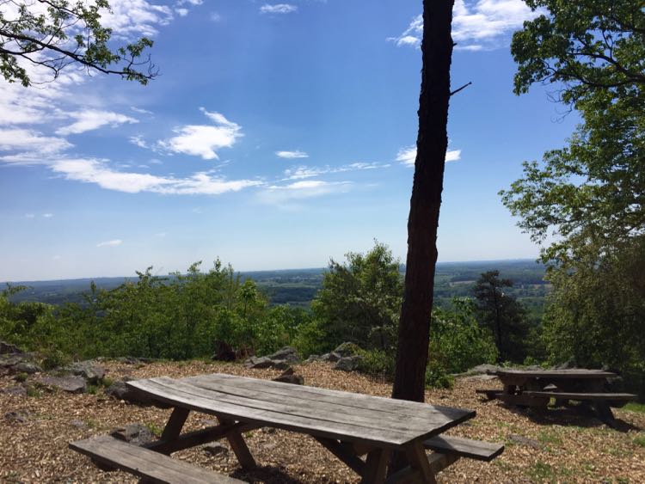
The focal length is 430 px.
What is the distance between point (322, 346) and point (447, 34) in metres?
22.9

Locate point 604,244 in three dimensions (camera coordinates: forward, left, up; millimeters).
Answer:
(14570, -9516, -87)

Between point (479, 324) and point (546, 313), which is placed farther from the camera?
point (479, 324)

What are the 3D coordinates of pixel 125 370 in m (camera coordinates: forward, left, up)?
(9.25, 4.21, -2.77)

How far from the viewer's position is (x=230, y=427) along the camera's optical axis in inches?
172

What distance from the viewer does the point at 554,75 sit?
1122 centimetres

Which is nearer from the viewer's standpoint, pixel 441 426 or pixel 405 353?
pixel 441 426

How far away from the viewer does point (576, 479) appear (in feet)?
15.8

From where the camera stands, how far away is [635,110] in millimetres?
11742

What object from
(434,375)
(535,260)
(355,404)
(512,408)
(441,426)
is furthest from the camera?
(535,260)

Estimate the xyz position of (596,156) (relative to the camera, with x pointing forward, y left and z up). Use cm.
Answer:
(1247, -792, 246)

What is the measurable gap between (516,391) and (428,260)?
6370mm

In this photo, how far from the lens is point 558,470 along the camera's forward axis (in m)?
5.00

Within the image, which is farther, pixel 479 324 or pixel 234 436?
pixel 479 324

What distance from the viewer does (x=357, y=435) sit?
8.48 feet

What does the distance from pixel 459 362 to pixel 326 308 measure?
328 inches

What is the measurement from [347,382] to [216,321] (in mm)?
7093

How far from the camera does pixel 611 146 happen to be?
39.3ft

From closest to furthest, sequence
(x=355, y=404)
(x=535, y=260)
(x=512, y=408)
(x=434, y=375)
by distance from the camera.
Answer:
(x=355, y=404), (x=512, y=408), (x=434, y=375), (x=535, y=260)

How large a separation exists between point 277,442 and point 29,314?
22.0 metres

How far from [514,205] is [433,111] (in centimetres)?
1532

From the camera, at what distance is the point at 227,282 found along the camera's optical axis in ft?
84.0

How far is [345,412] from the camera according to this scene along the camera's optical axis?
3.11 m
